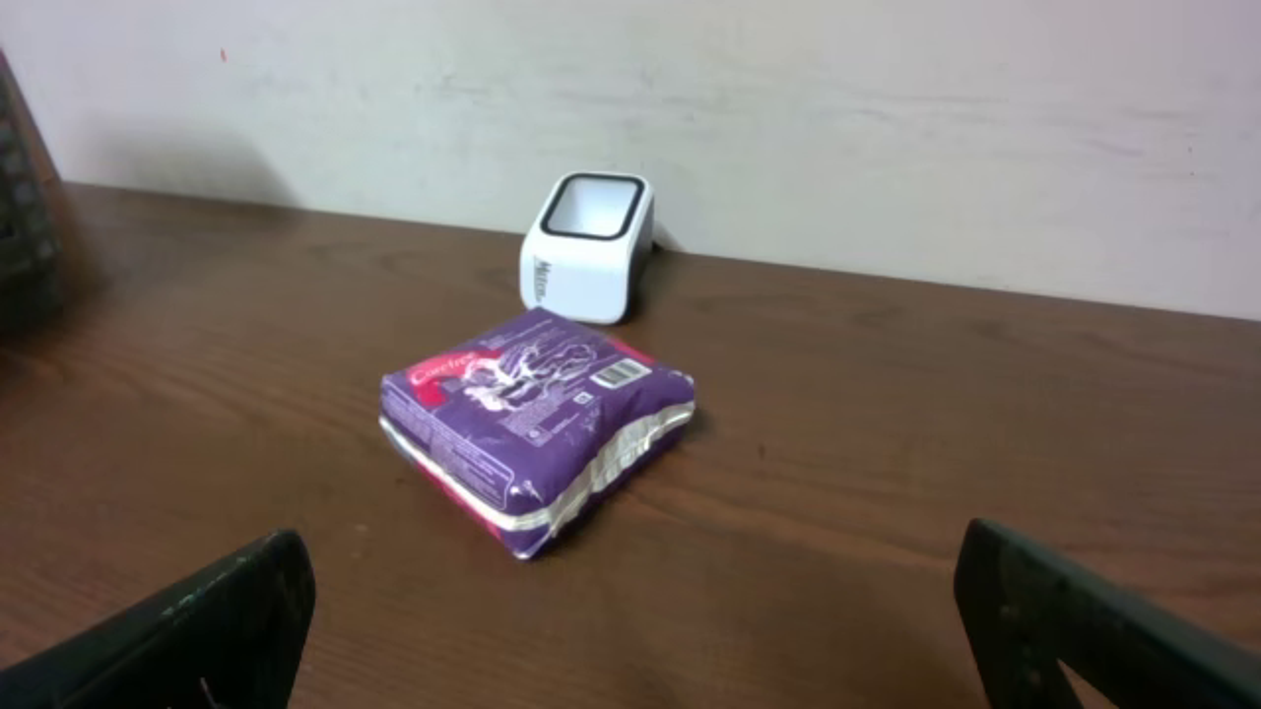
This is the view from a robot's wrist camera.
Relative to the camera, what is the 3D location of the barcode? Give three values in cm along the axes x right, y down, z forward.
[-0.1, 1.0, 33.9]
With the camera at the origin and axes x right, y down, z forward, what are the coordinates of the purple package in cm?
[-4.4, 3.0, 30.7]
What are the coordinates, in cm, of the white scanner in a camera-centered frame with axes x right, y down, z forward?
[-2.8, -8.5, 48.4]
